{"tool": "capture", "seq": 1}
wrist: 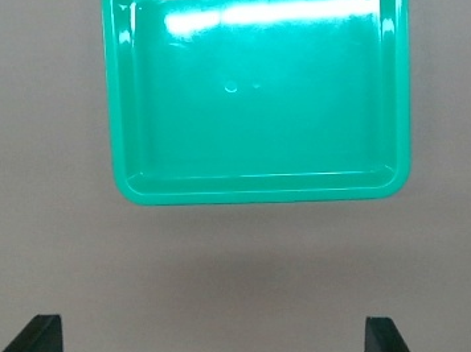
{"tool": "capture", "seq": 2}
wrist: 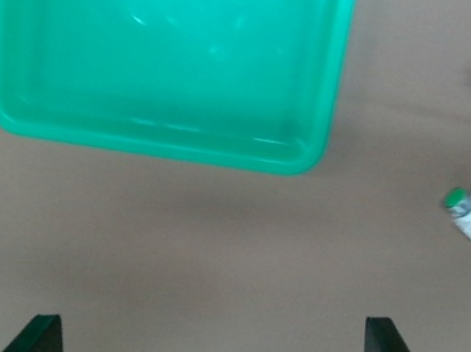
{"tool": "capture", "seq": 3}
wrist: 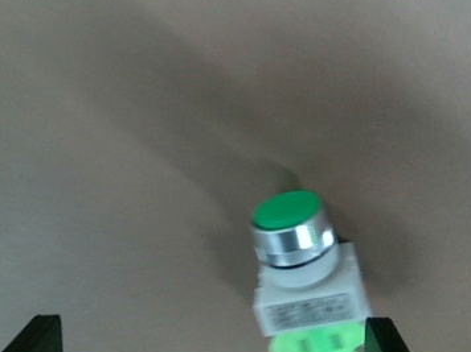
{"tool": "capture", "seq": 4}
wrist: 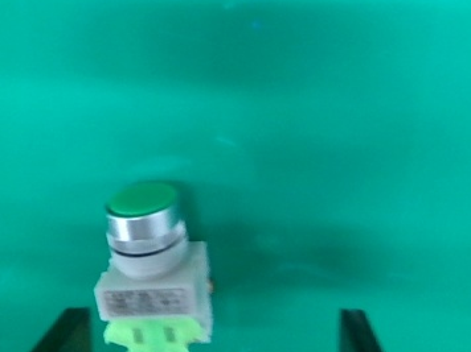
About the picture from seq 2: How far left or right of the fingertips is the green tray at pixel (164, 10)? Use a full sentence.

The arm's lateral step to align the jaws with the green tray at pixel (164, 10) is 7 cm to the left.

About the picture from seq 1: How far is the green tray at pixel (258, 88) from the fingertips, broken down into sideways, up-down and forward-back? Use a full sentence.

Measured from the fingertips in the gripper frame, the green tray at pixel (258, 88) lies 2 cm to the right, 8 cm up and 44 cm forward.

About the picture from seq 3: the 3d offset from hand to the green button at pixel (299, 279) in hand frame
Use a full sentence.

The arm brings its fingertips to the green button at pixel (299, 279) by translating the gripper 3 cm to the right, 1 cm up and 2 cm forward.

